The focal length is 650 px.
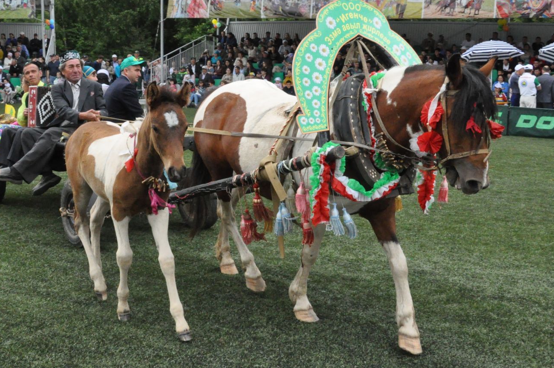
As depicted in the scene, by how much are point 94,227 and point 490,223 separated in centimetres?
429

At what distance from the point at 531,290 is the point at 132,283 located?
10.1ft

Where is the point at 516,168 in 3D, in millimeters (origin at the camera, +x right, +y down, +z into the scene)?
(4063, -269, 11060)

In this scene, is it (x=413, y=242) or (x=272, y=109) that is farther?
(x=413, y=242)

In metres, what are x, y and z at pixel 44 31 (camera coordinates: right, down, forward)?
(-10.97, -7.22, 30.90)

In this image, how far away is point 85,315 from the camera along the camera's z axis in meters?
4.41

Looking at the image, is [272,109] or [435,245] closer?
[272,109]

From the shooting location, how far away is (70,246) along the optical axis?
240 inches

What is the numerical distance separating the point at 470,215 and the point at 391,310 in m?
3.30

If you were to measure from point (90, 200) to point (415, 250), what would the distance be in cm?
301

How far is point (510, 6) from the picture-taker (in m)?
20.0

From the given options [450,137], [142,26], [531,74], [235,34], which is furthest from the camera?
[142,26]

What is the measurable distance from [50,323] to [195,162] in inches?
74.0

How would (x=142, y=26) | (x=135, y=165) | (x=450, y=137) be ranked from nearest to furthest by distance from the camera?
(x=450, y=137)
(x=135, y=165)
(x=142, y=26)

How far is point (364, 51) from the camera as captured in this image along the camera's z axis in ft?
14.5

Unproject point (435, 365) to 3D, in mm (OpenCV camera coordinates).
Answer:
(909, 1042, 3741)

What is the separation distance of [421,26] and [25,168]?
22124mm

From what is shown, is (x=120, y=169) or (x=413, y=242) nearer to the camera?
(x=120, y=169)

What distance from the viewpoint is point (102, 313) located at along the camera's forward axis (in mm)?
4464

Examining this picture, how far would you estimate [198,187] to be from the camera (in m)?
4.56

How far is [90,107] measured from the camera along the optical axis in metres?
6.76

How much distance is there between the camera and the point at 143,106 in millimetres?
7566

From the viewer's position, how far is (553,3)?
63.2 ft
